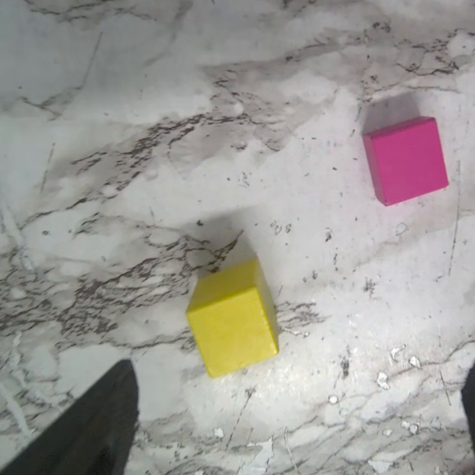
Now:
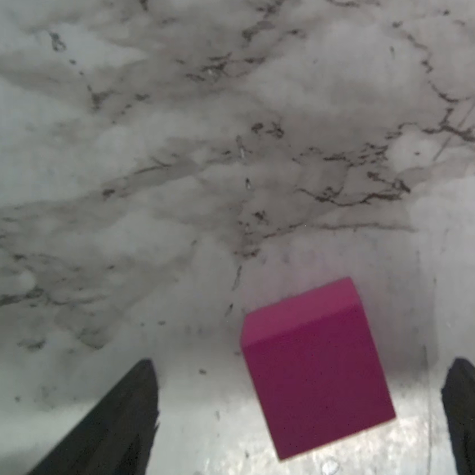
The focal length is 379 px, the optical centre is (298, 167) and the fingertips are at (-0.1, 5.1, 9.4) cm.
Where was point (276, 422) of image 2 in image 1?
[386, 184]
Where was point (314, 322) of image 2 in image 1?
[410, 129]
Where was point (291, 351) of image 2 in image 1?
[396, 145]
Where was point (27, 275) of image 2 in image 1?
[238, 105]
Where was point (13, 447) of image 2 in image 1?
[224, 207]
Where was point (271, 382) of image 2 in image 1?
[382, 162]
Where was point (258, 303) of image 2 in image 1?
[369, 129]
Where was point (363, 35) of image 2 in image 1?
out of view
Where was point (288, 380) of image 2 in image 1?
[394, 161]
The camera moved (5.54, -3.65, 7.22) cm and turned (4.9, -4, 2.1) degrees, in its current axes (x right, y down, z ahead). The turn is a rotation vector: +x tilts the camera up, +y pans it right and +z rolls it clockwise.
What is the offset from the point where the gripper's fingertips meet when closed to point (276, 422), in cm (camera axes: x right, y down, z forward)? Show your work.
In image 1: (386, 184)
Lens distortion: small, but non-square pixels can throw off triangulation
Estimated depth ≈ 8.8 cm
Right of the camera ≈ -0.5 cm
Down from the camera ≈ 5.5 cm
Offset = (right, down, depth) − fingertips = (-0.5, 5.5, 8.8) − (-0.1, 5.1, 9.4) = (-0.4, 0.4, -0.6) cm
Is that point where the fingertips would close? yes
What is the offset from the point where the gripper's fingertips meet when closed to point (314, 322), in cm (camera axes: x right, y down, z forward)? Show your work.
In image 1: (410, 129)
Lens distortion: small, but non-square pixels can throw off triangulation
Estimated depth ≈ 8.7 cm
Right of the camera ≈ 0.4 cm
Down from the camera ≈ 3.3 cm
Offset = (right, down, depth) − fingertips = (0.4, 3.3, 8.7) − (-0.1, 5.1, 9.4) = (0.5, -1.8, -0.7) cm
Is that point where the fingertips would close? no
